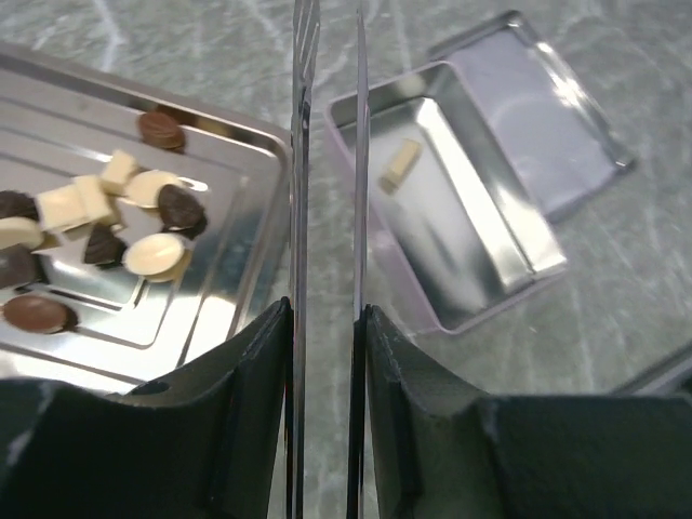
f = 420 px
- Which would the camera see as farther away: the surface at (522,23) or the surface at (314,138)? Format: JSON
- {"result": "surface at (522,23)"}
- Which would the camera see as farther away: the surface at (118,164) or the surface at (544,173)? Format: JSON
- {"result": "surface at (544,173)"}
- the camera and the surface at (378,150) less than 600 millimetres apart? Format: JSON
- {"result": true}
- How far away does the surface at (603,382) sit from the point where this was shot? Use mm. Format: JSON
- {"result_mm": 344}
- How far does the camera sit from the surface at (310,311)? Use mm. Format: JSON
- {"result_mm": 323}
